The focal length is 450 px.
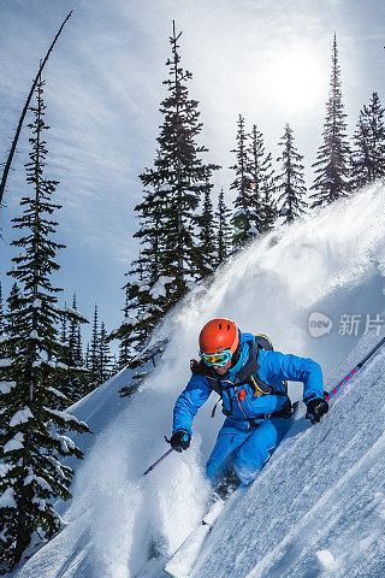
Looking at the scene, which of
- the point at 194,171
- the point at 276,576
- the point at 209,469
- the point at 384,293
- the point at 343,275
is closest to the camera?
the point at 276,576

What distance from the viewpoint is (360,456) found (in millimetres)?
3454

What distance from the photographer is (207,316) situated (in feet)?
34.3

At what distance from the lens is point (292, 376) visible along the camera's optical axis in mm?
5029

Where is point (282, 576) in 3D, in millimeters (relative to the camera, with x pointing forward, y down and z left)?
(2892, 1940, -604)

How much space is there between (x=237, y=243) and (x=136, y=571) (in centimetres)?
2856

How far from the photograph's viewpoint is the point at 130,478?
6858mm

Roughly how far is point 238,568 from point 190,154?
65.3 ft

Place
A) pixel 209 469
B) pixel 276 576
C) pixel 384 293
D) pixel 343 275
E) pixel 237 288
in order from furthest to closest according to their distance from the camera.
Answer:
pixel 237 288
pixel 343 275
pixel 384 293
pixel 209 469
pixel 276 576

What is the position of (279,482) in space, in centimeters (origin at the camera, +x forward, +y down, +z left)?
(415, 185, -83)

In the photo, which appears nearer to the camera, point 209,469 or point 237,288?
point 209,469

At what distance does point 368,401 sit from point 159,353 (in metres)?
11.9

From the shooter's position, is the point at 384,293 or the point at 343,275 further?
the point at 343,275

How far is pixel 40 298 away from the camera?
1132 cm

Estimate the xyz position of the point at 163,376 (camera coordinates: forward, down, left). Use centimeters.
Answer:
(1016, 203, 69)

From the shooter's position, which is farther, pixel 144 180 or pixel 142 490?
pixel 144 180

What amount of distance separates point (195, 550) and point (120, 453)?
4.45 m

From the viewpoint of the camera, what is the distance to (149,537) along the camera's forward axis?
17.3ft

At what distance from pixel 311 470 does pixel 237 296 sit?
563cm

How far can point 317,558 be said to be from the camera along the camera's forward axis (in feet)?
8.95

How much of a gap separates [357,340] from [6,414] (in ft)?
27.9

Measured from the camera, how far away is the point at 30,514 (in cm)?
999

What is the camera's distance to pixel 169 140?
71.2 feet
